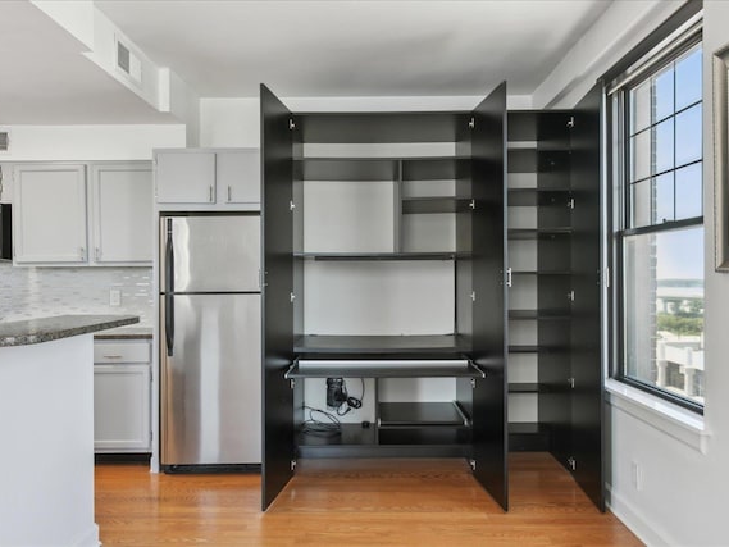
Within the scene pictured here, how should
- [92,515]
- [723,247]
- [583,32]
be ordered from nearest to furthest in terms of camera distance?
[723,247], [92,515], [583,32]

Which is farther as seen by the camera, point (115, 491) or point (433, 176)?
point (433, 176)

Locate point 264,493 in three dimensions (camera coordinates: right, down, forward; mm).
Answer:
(-519, 1143, 2613)

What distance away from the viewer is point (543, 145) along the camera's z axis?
127 inches

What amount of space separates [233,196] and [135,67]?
927mm

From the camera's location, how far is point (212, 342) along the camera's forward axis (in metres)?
3.19

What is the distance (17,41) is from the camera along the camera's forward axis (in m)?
2.34

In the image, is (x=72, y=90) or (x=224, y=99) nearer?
(x=72, y=90)

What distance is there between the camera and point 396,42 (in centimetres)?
291

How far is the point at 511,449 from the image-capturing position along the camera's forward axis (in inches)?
127

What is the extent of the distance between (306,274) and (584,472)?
2166mm

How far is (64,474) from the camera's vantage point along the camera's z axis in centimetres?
206

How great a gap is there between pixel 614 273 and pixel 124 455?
326 centimetres

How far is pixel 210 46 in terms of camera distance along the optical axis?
2943 mm

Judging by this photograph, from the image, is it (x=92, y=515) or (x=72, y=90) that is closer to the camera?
(x=92, y=515)

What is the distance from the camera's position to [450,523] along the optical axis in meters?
2.55

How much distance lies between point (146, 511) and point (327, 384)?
1.35 m

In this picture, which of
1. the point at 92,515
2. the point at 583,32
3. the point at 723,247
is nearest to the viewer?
the point at 723,247

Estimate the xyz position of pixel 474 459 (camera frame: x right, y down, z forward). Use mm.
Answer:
(664, 1122, 3053)

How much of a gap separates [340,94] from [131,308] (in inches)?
88.6

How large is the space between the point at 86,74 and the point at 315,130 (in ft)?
4.26

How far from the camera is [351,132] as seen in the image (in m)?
3.23

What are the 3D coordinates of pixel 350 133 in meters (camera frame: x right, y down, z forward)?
(-0.09, -0.90, 3.25)
